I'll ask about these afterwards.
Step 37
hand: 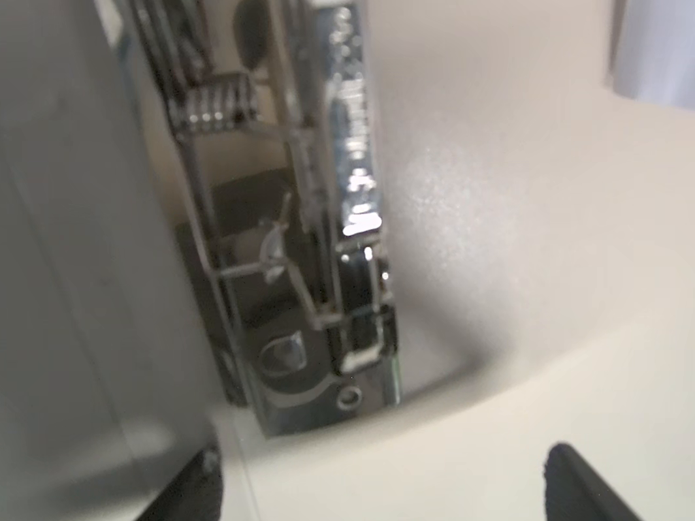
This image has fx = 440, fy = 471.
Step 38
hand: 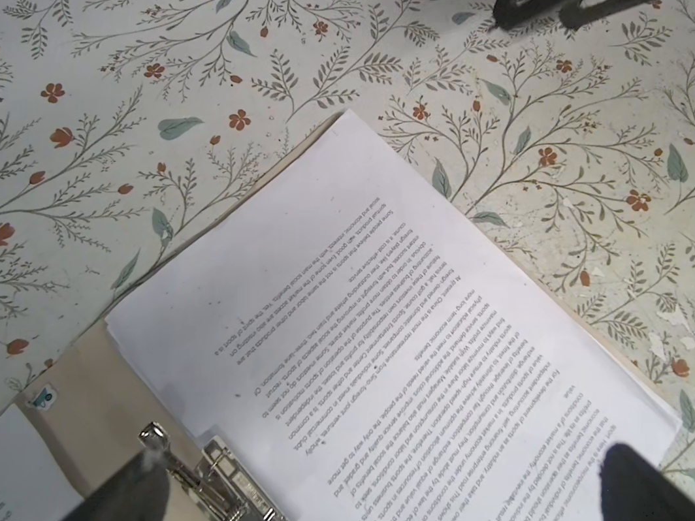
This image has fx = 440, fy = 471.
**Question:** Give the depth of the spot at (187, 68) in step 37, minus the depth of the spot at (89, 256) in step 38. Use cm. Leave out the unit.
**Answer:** -24.8

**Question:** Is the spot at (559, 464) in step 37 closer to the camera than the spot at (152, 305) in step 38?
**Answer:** yes

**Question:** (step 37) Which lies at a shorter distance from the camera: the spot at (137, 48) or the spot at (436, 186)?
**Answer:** spot at (137, 48)

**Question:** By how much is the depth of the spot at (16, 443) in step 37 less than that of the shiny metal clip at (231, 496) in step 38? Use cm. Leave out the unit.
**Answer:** 16.7

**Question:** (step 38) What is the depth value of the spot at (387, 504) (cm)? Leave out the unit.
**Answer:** 26.5

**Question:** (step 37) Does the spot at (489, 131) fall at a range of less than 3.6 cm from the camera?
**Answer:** no

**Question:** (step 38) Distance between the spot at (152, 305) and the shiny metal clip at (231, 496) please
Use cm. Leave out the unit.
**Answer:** 11.8

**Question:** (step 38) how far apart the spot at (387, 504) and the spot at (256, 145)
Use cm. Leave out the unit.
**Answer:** 24.3

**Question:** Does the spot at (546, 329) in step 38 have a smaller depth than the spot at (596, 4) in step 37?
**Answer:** no

